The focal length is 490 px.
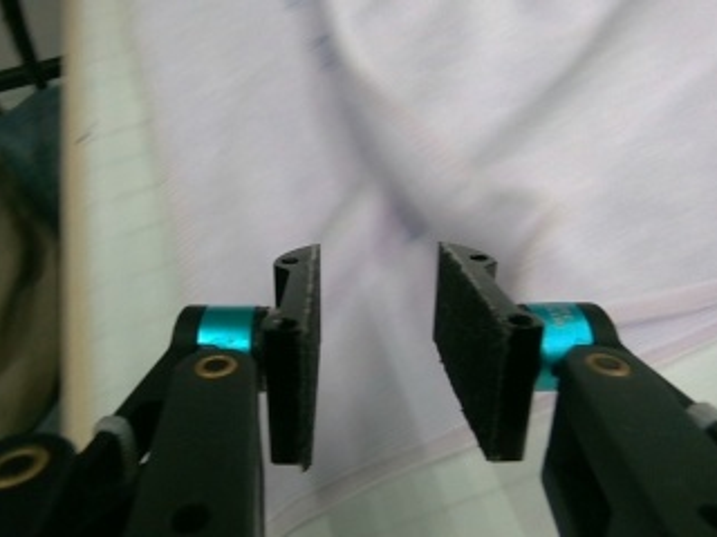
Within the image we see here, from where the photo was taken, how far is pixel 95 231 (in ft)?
0.548

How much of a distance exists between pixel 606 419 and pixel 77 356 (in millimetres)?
141

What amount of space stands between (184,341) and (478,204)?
115 millimetres

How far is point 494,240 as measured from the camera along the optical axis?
15.7 cm

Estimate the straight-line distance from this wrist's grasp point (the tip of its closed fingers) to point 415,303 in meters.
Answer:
0.035

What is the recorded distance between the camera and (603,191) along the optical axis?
16.8 cm

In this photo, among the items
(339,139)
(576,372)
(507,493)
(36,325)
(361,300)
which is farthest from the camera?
(36,325)

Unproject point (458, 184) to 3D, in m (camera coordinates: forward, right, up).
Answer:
(0.169, 0.034, 0.029)

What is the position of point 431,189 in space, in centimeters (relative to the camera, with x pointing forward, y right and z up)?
(16.9, 2.5, 2.7)

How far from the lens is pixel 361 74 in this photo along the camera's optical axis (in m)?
0.205

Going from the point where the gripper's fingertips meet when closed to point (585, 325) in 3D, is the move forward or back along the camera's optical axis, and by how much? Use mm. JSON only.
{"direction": "back", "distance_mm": 31}

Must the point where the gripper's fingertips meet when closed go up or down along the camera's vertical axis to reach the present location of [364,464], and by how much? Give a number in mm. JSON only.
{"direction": "down", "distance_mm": 40}

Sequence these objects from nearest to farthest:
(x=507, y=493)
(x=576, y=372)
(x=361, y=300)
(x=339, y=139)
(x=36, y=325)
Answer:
(x=576, y=372) → (x=507, y=493) → (x=361, y=300) → (x=339, y=139) → (x=36, y=325)

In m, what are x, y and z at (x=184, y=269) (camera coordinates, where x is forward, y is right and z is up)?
(0.156, -0.057, 0.000)

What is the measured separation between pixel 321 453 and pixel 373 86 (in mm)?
145

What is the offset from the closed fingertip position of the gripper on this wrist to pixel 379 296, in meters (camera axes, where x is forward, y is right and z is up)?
(0.033, 0.004, 0.000)

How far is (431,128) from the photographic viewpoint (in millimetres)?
185

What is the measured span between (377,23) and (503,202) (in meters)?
0.116

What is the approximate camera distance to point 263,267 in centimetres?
15.5

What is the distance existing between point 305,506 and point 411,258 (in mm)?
77

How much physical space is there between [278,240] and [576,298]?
9.3cm

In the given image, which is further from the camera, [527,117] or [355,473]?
[527,117]

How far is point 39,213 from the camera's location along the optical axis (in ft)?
0.987

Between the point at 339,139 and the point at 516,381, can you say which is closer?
the point at 516,381

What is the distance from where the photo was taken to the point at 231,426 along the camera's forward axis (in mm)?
58

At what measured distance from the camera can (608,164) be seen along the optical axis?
0.174 m

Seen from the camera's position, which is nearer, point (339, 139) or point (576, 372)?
point (576, 372)
